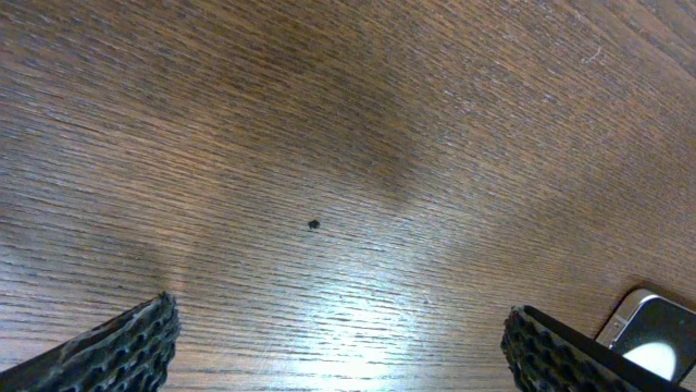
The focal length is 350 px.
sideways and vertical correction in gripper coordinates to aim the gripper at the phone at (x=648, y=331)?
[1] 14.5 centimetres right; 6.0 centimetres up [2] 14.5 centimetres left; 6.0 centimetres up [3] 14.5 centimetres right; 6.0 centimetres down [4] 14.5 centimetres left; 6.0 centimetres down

[3]

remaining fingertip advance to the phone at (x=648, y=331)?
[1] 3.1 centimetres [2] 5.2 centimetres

[2]

